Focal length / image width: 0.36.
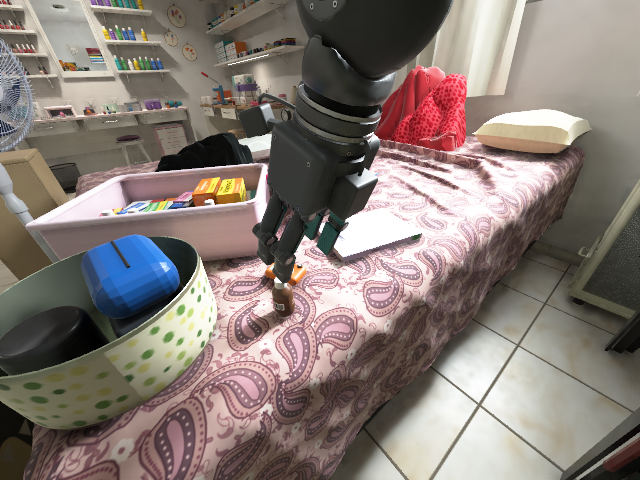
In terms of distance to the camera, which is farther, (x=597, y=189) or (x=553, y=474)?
(x=597, y=189)

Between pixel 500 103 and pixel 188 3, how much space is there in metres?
3.88

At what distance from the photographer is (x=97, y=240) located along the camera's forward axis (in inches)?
18.55

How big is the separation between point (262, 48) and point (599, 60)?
273.1 centimetres

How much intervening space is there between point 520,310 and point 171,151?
3850 mm

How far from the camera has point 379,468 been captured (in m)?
0.69

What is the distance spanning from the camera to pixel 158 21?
302.4 centimetres

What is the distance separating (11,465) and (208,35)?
4427mm

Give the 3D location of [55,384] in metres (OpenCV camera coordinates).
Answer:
(-0.245, 0.134, 0.230)

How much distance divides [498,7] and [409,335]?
155.3 centimetres

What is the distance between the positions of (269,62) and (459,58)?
2.26m

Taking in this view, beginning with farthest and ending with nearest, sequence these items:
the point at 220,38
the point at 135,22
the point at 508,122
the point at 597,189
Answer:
the point at 220,38 > the point at 135,22 > the point at 597,189 > the point at 508,122

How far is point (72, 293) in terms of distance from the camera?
389 millimetres

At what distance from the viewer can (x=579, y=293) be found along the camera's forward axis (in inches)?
42.92

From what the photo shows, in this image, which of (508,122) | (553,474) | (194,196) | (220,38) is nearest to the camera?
(194,196)

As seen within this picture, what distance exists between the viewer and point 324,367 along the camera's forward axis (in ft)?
1.17

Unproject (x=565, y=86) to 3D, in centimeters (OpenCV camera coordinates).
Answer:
(112.9, -70.6, 114.4)

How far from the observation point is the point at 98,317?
40.9 centimetres

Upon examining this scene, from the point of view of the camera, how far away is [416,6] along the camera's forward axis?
0.11 metres

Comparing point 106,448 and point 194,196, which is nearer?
point 106,448

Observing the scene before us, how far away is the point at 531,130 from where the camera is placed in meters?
1.00

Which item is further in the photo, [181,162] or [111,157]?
[111,157]

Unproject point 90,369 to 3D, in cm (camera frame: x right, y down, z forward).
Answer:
(-21.9, 12.4, 23.8)
